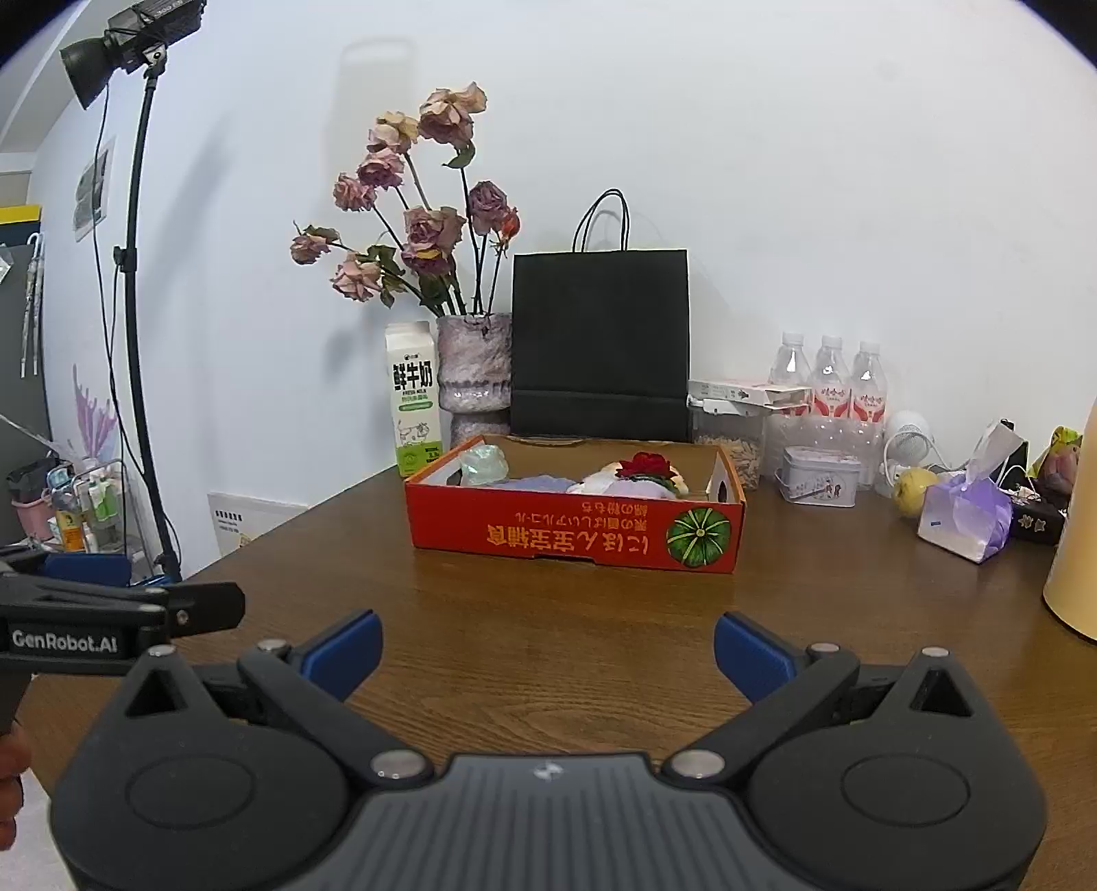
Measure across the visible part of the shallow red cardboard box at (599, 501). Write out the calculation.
Physical size ≈ 32.9 cm
Endpoints: (405, 490), (744, 510)
Size in the image = √((744 − 405)² + (510 − 490)²) = 340 px
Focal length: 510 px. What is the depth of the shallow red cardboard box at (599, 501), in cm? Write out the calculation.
Depth = focal length × physical size / size in the image = 510 × 32.9 / 340 = 49.4 cm
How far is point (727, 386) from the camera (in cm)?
64.4
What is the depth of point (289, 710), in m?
0.06
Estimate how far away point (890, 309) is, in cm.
62.9
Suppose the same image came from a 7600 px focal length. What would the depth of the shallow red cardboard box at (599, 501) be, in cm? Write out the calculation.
Depth = focal length × physical size / size in the image = 7600 × 32.9 / 340 = 735.4 cm
